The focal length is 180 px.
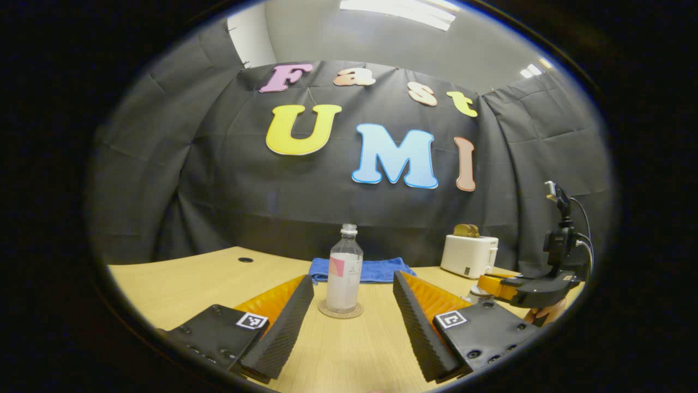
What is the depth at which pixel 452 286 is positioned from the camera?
413 mm

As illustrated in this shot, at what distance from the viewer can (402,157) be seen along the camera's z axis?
0.709 meters

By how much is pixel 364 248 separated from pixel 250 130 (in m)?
0.815

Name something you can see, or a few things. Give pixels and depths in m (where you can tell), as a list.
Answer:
- pale teapot (479, 295): 0.213 m
- clear water bottle (344, 278)
- round cork coaster (341, 312): 0.283 m

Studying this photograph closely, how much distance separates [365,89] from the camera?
29.41 inches

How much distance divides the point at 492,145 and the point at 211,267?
4.963ft

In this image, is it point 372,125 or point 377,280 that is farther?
point 372,125

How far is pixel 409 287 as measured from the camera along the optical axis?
10.7 centimetres

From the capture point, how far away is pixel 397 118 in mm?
737

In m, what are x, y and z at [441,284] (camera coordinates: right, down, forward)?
(0.297, 0.313, 0.445)

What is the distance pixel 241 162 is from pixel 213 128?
0.380 m

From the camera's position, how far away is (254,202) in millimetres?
658

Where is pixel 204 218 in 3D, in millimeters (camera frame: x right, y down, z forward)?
(-713, 106, 631)

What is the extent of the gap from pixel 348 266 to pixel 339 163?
0.501m

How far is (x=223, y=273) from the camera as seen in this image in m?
0.358

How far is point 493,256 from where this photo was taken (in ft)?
1.420

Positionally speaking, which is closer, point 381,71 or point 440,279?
point 440,279

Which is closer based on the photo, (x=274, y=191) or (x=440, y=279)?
(x=440, y=279)
